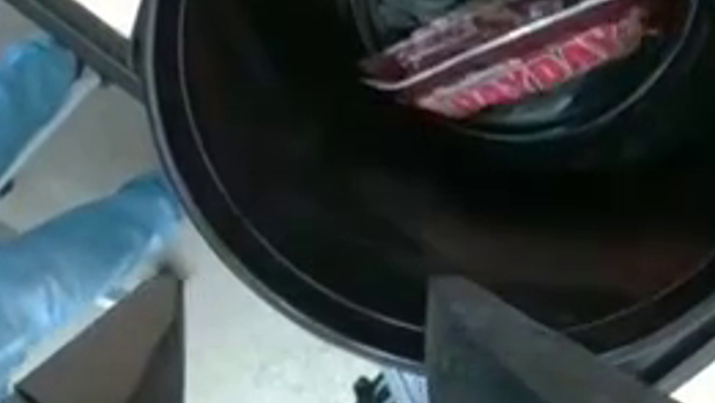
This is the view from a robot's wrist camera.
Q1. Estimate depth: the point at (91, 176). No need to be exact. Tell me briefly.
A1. The camera is 1293 millimetres from the point at (91, 176).

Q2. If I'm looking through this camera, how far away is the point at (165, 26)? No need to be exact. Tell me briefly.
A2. I'd say 214 millimetres.

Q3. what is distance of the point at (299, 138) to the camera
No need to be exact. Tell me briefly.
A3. Close to 267 millimetres.

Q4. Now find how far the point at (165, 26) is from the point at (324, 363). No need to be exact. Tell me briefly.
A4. It's about 1260 millimetres.

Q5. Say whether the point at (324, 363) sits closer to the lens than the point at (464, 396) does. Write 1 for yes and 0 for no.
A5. 0

